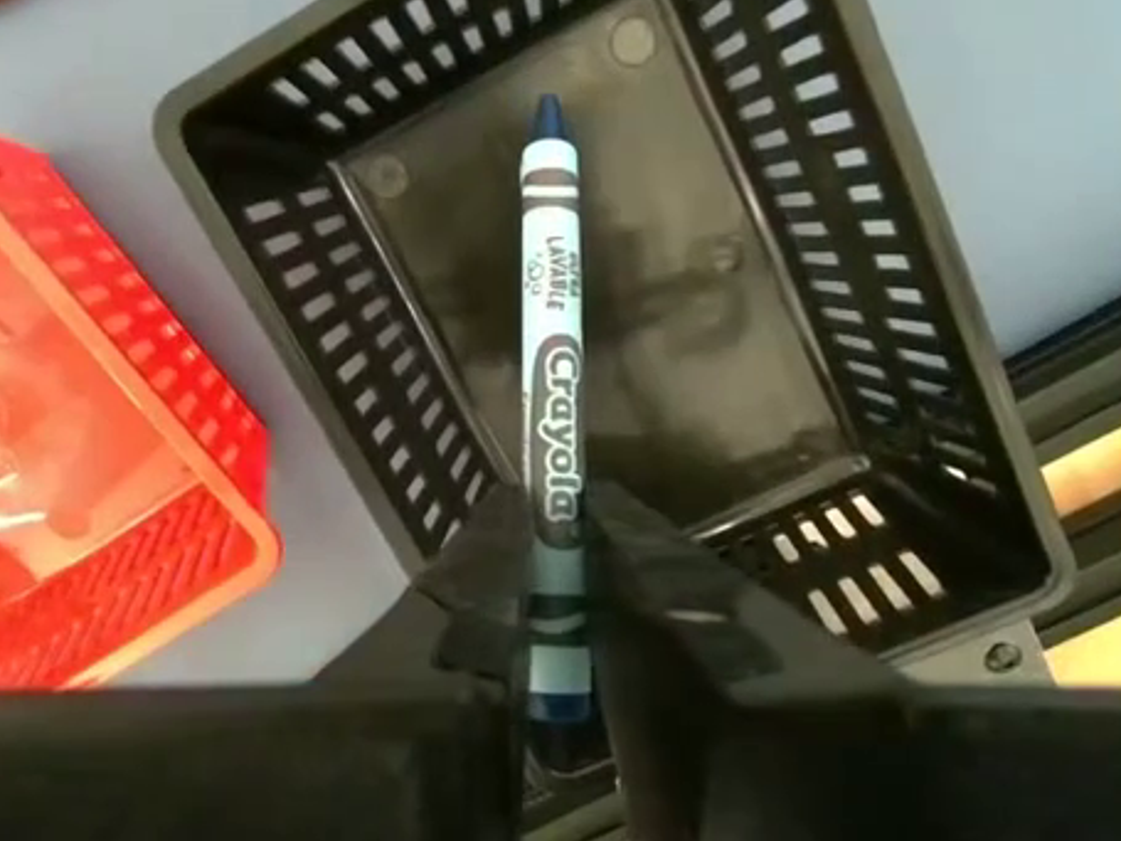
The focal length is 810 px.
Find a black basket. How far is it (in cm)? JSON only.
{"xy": [804, 422], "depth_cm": 19.8}
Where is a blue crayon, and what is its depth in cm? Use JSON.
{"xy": [550, 173], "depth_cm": 11.7}
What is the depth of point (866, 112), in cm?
13.1
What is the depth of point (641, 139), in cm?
17.9
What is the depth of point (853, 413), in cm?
19.1
